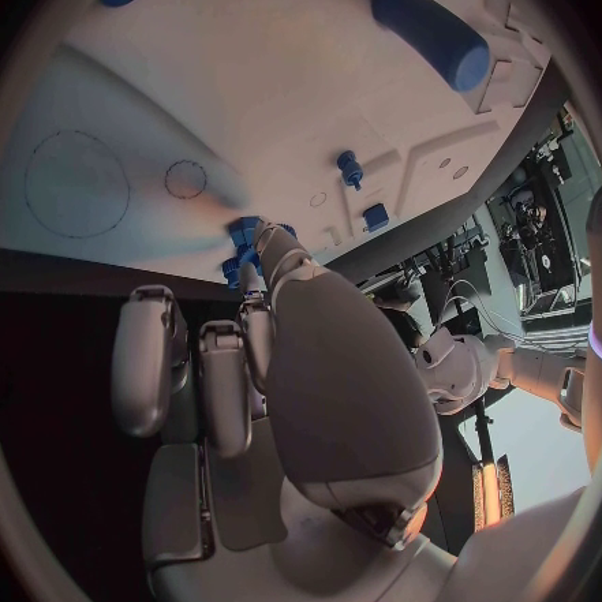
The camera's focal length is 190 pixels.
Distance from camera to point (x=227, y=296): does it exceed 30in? no
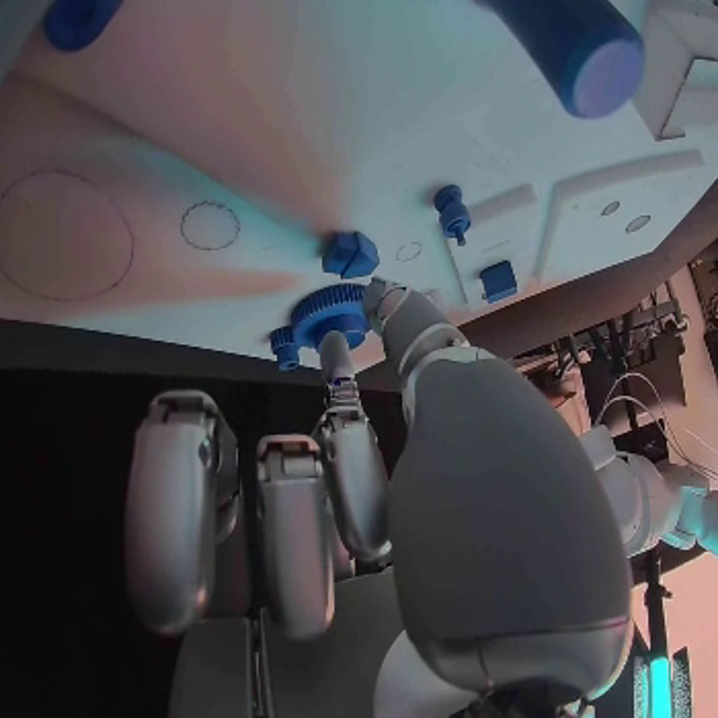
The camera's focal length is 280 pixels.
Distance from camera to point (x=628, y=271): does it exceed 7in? yes
